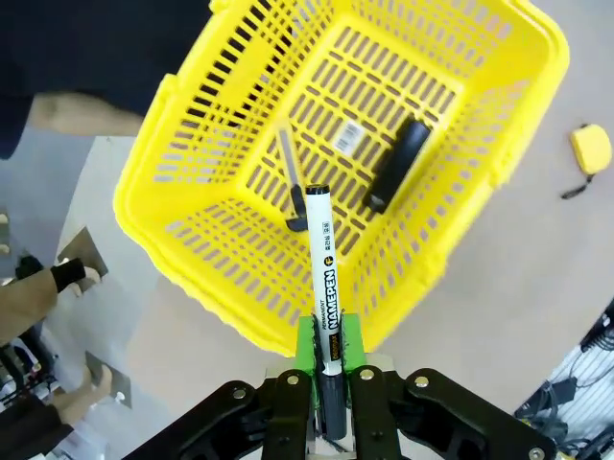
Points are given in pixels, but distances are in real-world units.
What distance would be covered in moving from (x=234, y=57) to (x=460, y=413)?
1.064ft

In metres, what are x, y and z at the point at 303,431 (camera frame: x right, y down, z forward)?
(-0.001, 0.052, 0.081)

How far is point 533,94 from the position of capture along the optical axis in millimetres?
201

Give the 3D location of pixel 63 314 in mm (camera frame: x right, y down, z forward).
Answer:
(-1550, 523, 1805)

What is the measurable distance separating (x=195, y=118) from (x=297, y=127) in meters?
0.155

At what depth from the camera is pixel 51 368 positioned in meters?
1.950

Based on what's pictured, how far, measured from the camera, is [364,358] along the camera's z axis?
11.7 centimetres

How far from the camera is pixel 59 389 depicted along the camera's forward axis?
78.26 inches

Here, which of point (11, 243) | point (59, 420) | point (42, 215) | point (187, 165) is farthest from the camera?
point (11, 243)

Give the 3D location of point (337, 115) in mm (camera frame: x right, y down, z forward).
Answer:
(38, -143, 405)

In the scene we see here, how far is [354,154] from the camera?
412mm

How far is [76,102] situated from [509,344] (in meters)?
0.712

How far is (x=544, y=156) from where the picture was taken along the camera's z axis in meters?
0.366

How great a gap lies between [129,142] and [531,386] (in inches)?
68.31

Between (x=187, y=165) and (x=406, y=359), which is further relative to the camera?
(x=406, y=359)

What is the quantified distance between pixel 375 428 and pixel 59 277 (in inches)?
74.22

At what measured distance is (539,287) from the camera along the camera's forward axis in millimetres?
398

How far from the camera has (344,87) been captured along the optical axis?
0.401 m

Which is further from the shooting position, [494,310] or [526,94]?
[494,310]

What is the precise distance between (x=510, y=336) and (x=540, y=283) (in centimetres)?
8.7

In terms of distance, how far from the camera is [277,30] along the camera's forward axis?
1.006ft

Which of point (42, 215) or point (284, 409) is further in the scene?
point (42, 215)

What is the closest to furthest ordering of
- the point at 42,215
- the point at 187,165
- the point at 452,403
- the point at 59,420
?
the point at 452,403
the point at 187,165
the point at 59,420
the point at 42,215
